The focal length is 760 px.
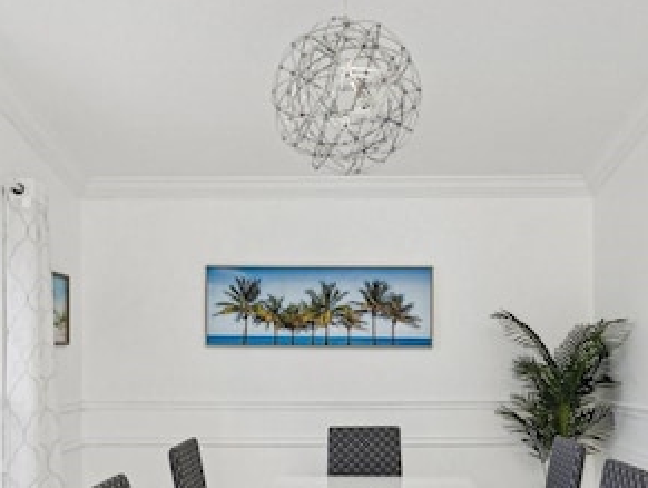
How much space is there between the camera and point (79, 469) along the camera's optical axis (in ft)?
14.8

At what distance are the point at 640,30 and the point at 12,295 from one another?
9.56 ft

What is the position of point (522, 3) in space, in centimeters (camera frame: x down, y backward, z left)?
(-91, -306, -76)

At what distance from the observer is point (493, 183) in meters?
4.68

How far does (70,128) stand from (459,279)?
238cm

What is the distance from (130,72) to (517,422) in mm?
2874

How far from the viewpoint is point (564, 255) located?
4700 mm

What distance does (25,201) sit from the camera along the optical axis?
3512 mm

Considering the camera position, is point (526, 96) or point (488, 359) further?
point (488, 359)

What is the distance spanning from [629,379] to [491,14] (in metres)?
2.06

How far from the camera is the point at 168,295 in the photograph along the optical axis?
472cm

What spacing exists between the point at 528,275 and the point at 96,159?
266 centimetres

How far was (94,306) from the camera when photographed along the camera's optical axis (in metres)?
4.74

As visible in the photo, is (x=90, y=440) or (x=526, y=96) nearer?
(x=526, y=96)

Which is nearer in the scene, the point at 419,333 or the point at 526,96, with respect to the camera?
the point at 526,96

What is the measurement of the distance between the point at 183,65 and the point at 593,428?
294cm

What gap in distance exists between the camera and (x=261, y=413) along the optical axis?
4.60m

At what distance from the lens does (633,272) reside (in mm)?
3968

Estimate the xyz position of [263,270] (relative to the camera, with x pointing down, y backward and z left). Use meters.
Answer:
(0.18, -4.70, 0.37)

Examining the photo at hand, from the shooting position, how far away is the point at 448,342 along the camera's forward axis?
4.63m

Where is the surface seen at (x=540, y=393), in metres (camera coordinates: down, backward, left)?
(0.84, -4.17, -1.21)
